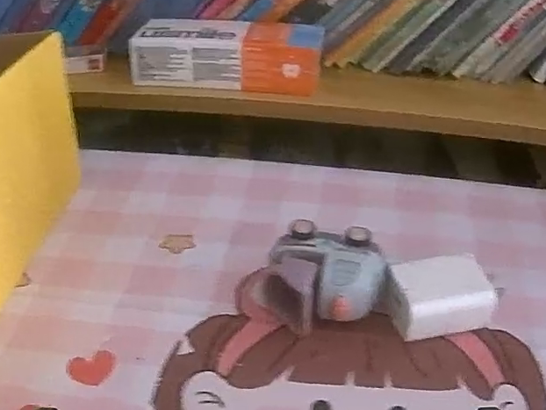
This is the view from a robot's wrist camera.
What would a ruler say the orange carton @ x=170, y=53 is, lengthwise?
Measured along its longest side, the orange carton @ x=170, y=53 is about 14.7 centimetres.
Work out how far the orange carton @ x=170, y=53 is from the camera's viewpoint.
The orange carton @ x=170, y=53 sits 48.3 centimetres from the camera.
